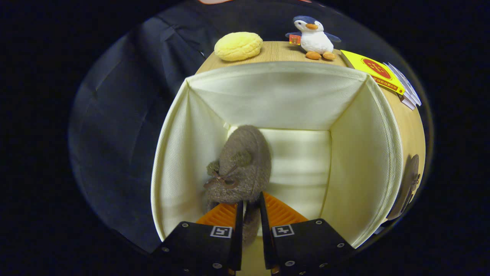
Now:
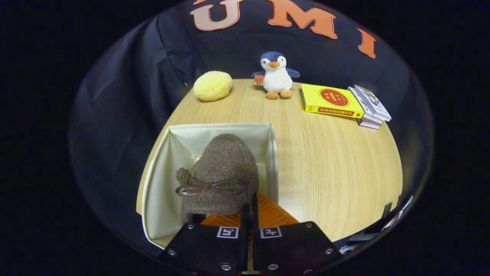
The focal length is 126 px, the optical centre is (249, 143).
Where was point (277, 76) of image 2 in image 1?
[316, 38]
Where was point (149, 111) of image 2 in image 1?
[164, 86]
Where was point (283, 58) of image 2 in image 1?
[319, 23]
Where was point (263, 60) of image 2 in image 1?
[298, 22]
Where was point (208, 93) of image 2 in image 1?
[234, 51]
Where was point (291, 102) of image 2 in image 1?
[336, 66]
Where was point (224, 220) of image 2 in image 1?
on the gripper
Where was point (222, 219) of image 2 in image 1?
on the gripper
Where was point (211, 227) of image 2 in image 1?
on the gripper
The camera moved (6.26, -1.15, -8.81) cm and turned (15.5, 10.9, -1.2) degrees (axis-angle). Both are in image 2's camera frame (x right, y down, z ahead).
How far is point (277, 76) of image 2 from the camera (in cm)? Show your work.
In image 1: (316, 38)
Lens distortion: too large to triangulate
Depth by eye ~ 41.6 cm
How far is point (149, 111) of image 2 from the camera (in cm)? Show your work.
In image 1: (164, 86)
Lens distortion: too large to triangulate
Depth by eye ~ 65.4 cm
